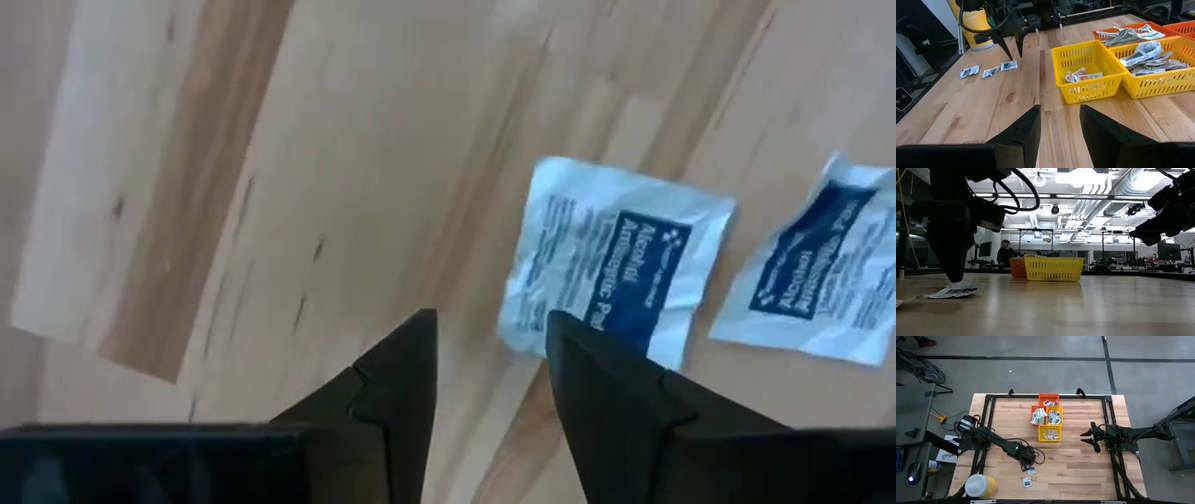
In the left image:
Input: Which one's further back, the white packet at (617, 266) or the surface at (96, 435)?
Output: The white packet at (617, 266)
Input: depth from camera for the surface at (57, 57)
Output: 10.4 centimetres
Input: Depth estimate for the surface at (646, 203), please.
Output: 11.4 centimetres
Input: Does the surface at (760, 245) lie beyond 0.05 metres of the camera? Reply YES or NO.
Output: YES
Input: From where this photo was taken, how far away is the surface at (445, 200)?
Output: 11.3 centimetres
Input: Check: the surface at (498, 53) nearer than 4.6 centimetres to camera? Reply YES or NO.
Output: NO
